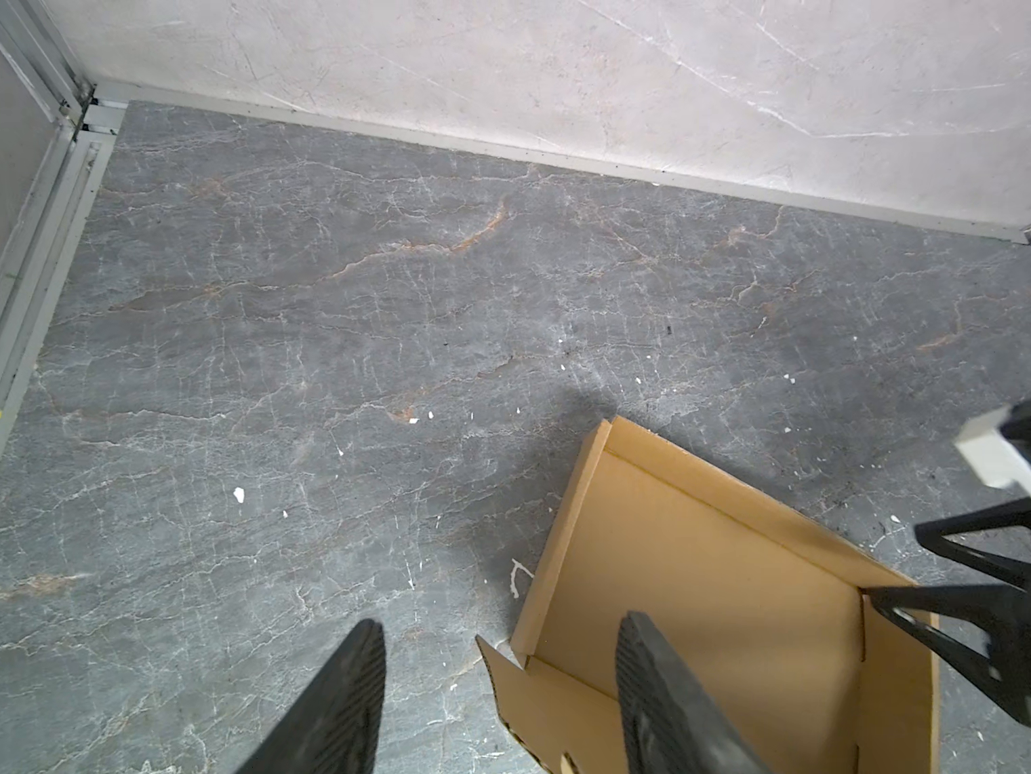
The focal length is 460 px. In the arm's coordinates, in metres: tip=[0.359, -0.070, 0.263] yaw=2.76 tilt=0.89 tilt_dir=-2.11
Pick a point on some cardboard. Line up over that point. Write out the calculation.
Cardboard: at (673, 544)
Where the gripper would land: (429, 614)
Gap right in the image ≈ 0.194 m
Gap up in the image ≈ 0.046 m
Image right, in the arm's axes = (cos(yaw), sin(yaw)) = (cos(2.76), sin(2.76)) = (-0.928, 0.372)
Image up, in the arm's axes = (-sin(yaw), cos(yaw)) = (-0.372, -0.928)
Move = gap right × image right + gap up × image up = 0.194 × (-0.928, 0.372) + 0.046 × (-0.372, -0.928) = (-0.197, 0.029) m
Target = tip + move = (0.359, -0.070) + (-0.197, 0.029) = (0.162, -0.041) m
Length of the move = √((-0.197)² + 0.029²) = 0.199 m
Lined up before the move (within 0.02 m)? 0.199 ≥ 0.02, so no
